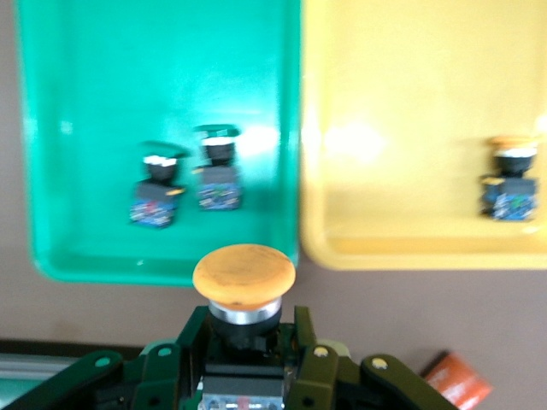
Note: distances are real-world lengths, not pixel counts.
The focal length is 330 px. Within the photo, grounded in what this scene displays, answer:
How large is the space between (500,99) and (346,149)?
155mm

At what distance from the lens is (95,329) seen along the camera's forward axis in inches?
13.75

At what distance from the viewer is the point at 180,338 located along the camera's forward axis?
5.02 inches

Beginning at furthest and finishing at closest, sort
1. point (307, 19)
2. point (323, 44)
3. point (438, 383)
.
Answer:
point (438, 383) > point (323, 44) > point (307, 19)

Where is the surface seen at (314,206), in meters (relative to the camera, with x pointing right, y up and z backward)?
(0.035, 0.000, -0.304)

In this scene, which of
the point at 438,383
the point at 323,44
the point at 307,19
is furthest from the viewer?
the point at 438,383

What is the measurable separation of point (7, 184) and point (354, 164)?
348 millimetres

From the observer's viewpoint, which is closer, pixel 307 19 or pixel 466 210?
pixel 307 19

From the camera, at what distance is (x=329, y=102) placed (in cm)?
31.7

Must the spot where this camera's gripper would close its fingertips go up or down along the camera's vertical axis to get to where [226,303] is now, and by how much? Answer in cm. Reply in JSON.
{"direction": "up", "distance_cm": 2.3}

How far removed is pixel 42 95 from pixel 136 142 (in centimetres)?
9.1

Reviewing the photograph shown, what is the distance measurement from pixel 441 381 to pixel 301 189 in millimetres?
239

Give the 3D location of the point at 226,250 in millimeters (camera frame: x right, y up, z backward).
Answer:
(-22, -20, -148)

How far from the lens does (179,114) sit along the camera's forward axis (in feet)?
1.05

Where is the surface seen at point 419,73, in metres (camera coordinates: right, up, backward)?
(0.137, 0.127, -0.312)

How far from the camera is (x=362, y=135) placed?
0.32m

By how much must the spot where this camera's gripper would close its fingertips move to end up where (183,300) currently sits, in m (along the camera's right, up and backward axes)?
(-0.086, -0.038, -0.181)

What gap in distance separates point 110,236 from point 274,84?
0.733 ft

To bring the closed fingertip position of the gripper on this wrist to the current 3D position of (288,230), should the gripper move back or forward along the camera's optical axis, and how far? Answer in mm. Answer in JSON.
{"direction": "forward", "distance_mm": 148}

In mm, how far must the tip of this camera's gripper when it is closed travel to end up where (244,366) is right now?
38

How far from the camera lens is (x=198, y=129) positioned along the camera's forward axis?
0.32m

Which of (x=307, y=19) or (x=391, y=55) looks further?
(x=391, y=55)

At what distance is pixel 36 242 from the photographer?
313mm

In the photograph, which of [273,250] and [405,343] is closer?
[273,250]

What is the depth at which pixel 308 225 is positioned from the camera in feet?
1.00

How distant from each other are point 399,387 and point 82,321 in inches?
14.02

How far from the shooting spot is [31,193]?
30.7 centimetres
